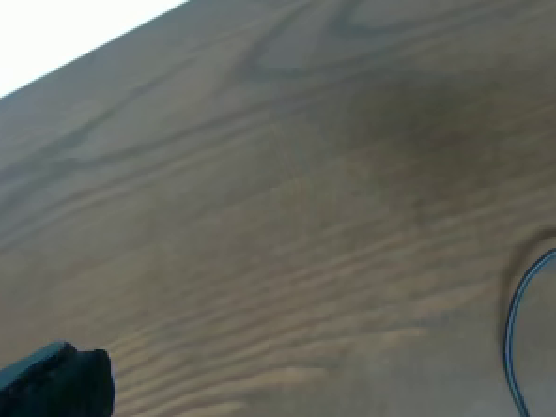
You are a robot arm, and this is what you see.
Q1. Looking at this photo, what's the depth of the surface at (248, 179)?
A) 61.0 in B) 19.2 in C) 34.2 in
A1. B) 19.2 in

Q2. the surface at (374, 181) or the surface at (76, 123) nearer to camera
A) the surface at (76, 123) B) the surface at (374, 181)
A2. B) the surface at (374, 181)

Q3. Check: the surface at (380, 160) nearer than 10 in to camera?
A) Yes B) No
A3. B) No

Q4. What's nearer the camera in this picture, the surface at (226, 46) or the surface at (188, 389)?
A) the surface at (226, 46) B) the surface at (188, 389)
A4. B) the surface at (188, 389)

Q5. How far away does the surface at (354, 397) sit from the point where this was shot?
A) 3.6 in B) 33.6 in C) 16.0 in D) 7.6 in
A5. C) 16.0 in

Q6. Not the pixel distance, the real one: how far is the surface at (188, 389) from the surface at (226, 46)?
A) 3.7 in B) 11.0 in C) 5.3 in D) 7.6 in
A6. B) 11.0 in

